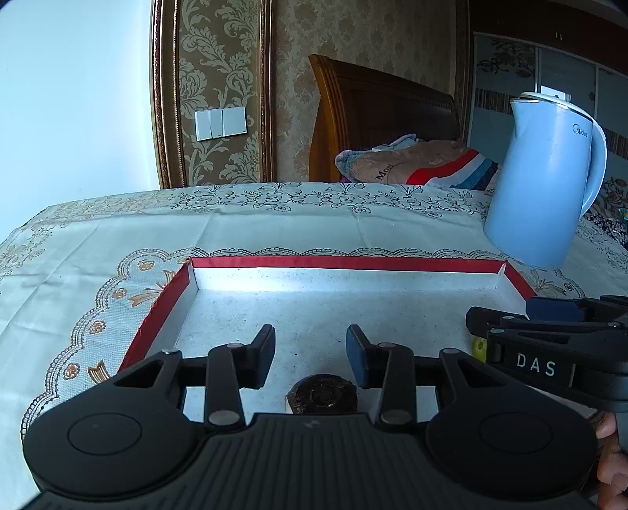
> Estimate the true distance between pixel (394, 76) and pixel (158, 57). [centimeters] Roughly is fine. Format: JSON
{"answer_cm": 130}
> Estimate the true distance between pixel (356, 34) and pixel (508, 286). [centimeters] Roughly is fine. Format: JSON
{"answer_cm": 140}
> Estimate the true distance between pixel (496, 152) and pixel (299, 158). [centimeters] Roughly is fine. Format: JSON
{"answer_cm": 297}
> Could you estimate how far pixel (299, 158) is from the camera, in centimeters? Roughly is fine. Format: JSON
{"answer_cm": 116}
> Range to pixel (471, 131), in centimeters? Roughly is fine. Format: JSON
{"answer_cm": 295}
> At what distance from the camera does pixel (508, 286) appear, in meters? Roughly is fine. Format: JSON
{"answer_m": 0.25}
